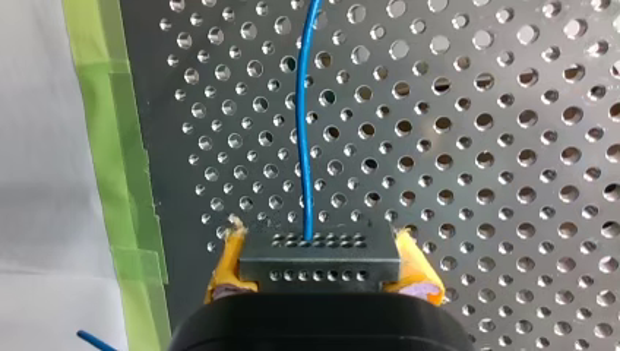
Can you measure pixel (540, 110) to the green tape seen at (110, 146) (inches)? about 10.0 inches
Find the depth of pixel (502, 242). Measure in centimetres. about 24.3 centimetres
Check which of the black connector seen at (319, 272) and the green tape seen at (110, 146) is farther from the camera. the green tape
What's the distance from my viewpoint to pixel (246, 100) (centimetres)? about 25.5 centimetres
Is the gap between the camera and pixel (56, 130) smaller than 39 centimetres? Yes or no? yes
